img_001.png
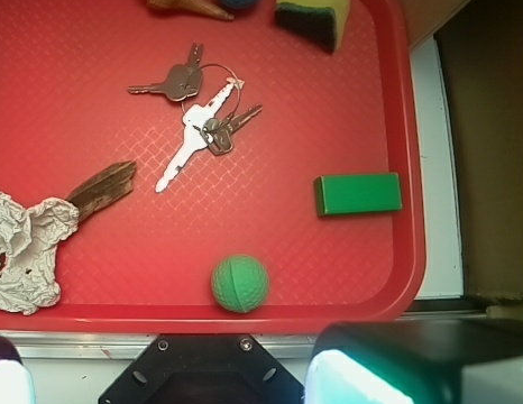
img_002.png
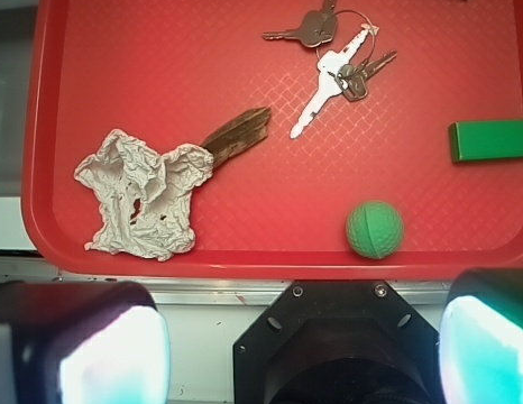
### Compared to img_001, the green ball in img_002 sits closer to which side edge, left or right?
right

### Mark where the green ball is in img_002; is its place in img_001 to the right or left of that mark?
left

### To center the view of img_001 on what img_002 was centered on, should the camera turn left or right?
left

